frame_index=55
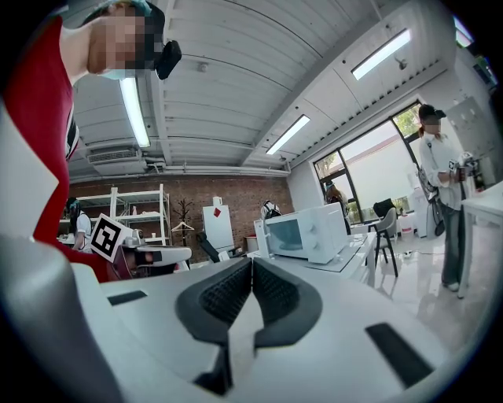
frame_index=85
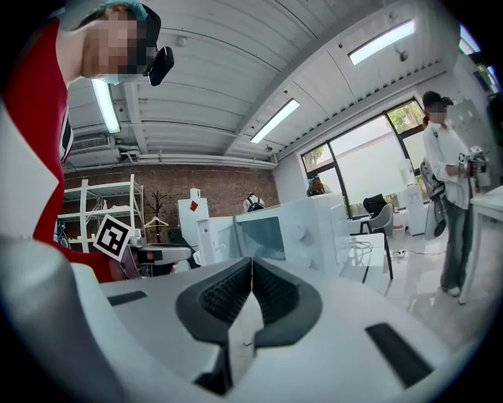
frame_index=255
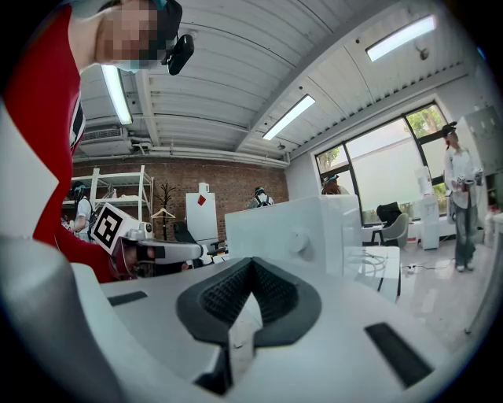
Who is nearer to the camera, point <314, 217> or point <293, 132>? Point <314, 217>.
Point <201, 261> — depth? 1.44 m.
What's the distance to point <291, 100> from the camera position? 1.66 m.
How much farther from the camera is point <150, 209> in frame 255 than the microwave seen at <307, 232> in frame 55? 1.45 m.
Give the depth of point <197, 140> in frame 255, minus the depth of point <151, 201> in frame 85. 0.45 m.
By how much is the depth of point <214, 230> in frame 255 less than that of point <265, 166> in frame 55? 1.89 m.
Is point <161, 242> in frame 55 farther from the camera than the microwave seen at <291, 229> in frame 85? Yep.
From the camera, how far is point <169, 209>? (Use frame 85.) 2.18 m.
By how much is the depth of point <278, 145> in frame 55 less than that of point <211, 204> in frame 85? 0.41 m.
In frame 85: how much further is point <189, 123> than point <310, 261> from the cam 1.63 m.
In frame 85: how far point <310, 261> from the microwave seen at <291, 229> 0.09 m.
